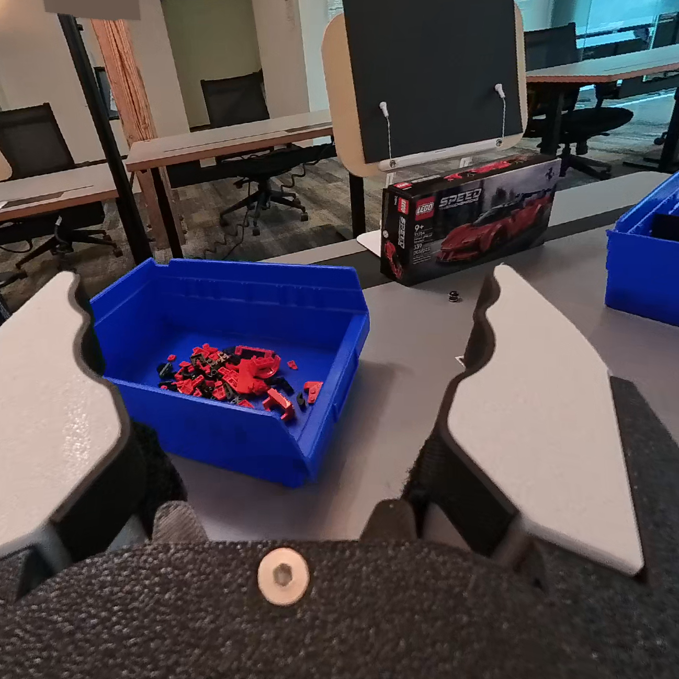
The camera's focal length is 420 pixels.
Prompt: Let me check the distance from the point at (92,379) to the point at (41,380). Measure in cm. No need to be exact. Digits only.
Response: 1

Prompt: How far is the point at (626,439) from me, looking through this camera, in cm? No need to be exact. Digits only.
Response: 8

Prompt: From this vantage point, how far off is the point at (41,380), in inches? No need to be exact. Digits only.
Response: 3

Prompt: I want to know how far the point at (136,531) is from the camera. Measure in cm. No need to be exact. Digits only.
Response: 32

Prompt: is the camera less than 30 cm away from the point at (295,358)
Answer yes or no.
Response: No

